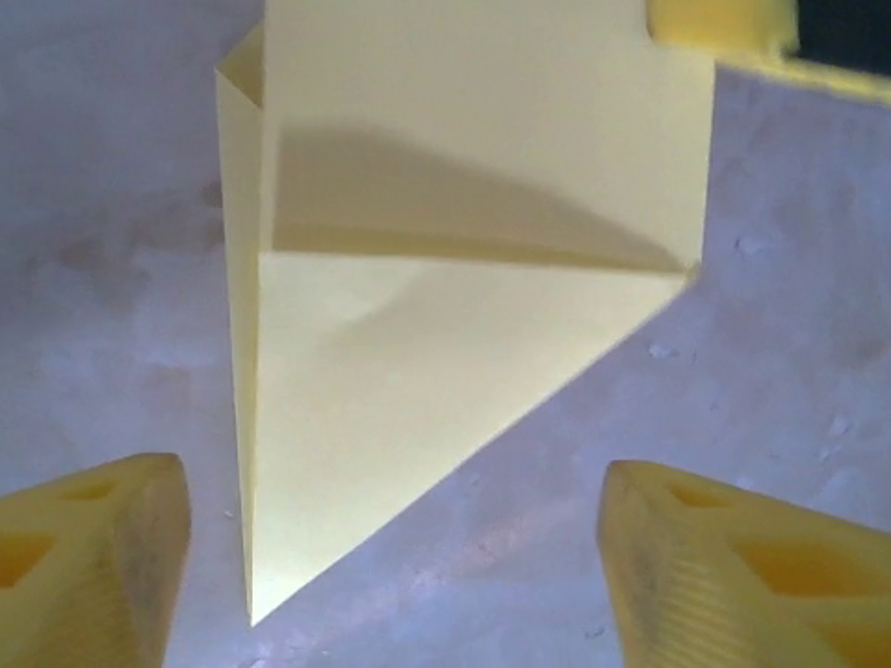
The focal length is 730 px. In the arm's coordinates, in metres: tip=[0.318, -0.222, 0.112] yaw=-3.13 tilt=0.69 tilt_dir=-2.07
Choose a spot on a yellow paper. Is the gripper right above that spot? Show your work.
Yellow paper: at (464, 143)
Where the gripper would land: (271, 424)
Error right in the picture ≈ 0.036 m
Error up in the picture ≈ 0.062 m
Picture right, in the arm's axes = (cos(yaw), sin(yaw)) = (cos(-3.13), sin(-3.13)) = (-1.000, -0.012)
Picture up, in the arm's axes = (-sin(yaw), cos(yaw)) = (0.012, -1.000)
Move = error right × picture right + error up × picture up = 0.036 × (-1.000, -0.012) + 0.062 × (0.012, -1.000) = (-0.035, -0.062) m
New position = tip + move = (0.318, -0.222) + (-0.035, -0.062) = (0.283, -0.284) m
Length of the move = √((-0.035)² + (-0.062)²) = 0.071 m
Lined up (within 0.02 m)? 0.071 ≥ 0.02, so no
